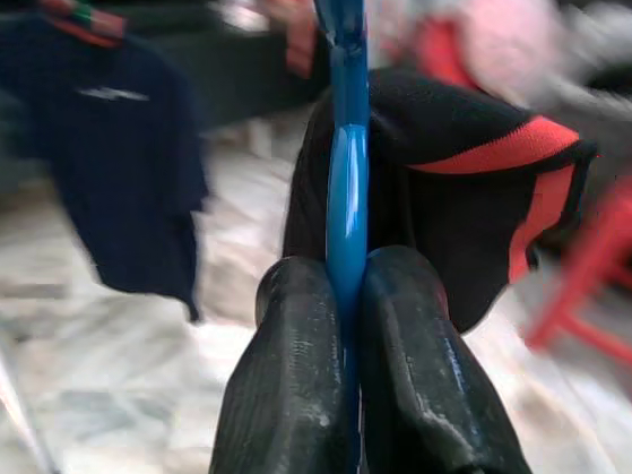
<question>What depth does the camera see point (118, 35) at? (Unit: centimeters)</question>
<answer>approx. 69.7 centimeters</answer>
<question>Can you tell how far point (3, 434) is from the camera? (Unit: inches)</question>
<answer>approx. 34.4 inches</answer>
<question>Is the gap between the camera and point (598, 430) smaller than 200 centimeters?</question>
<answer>yes</answer>
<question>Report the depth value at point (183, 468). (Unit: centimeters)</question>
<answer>approx. 84.8 centimeters</answer>
